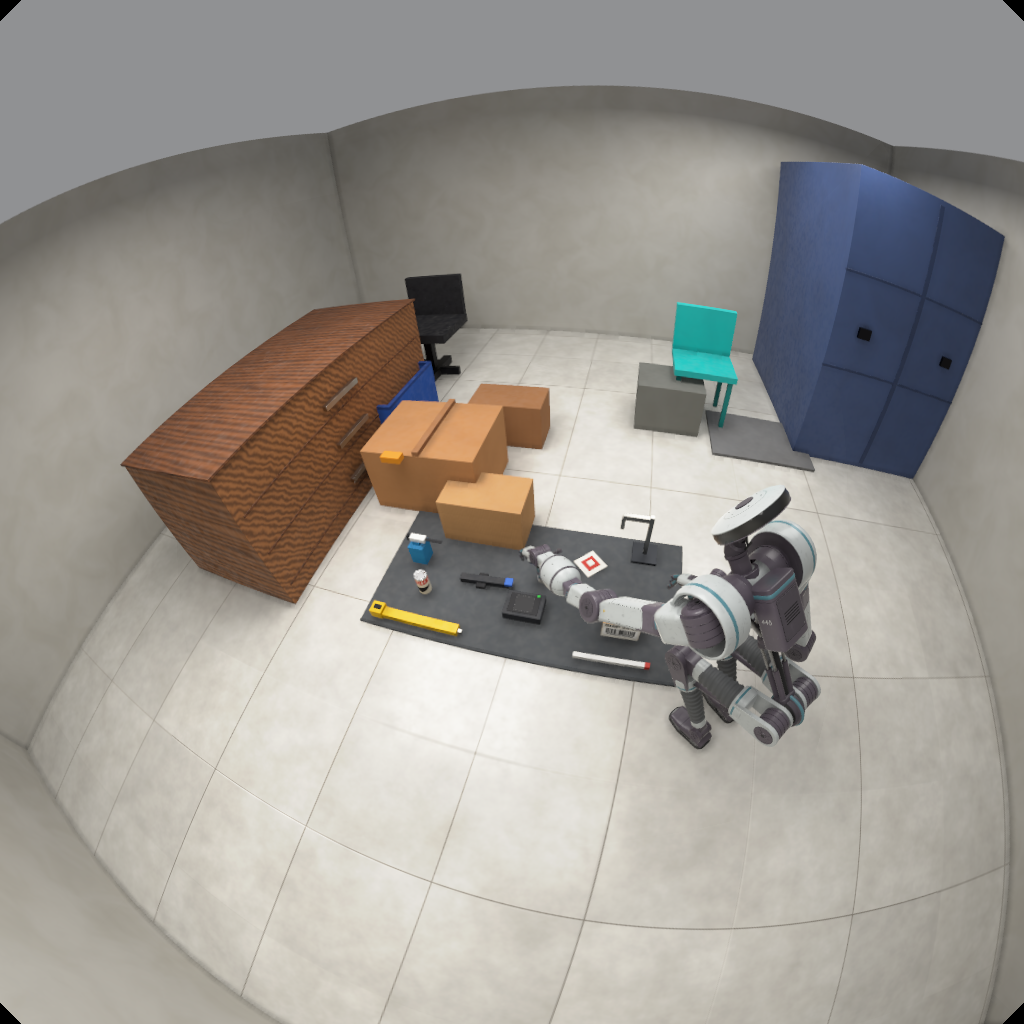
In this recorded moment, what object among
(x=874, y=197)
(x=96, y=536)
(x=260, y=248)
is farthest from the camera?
(x=260, y=248)

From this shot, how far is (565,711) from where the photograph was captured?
1.707 meters

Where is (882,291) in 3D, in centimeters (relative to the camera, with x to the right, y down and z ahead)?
(237.0, -141.0, 173.8)

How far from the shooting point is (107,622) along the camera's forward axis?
2089 millimetres

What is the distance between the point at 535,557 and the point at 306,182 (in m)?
4.704

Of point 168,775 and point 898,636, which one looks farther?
point 898,636

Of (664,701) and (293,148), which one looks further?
(293,148)

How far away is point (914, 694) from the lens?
1.400 metres

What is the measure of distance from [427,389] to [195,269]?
2.391 metres

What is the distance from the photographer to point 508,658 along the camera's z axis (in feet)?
6.254

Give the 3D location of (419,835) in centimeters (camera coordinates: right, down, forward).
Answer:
(-37.0, 129.5, 134.2)

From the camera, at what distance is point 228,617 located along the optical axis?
7.010 ft

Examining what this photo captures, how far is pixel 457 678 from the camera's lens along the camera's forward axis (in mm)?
1855

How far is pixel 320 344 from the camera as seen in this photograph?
2.435 meters

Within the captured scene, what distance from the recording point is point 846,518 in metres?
2.306

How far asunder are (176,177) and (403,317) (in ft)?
8.171

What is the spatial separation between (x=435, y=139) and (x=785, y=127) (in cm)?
352.1

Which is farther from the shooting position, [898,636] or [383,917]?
[898,636]

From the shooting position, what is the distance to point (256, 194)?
2.780 meters

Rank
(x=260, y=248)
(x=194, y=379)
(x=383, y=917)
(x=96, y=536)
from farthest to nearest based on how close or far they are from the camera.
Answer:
(x=260, y=248) → (x=194, y=379) → (x=96, y=536) → (x=383, y=917)

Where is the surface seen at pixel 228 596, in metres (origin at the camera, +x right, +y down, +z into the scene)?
(-1.786, 0.532, 2.249)

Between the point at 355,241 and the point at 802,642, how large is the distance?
5703 mm

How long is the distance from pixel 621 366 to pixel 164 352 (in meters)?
4.097
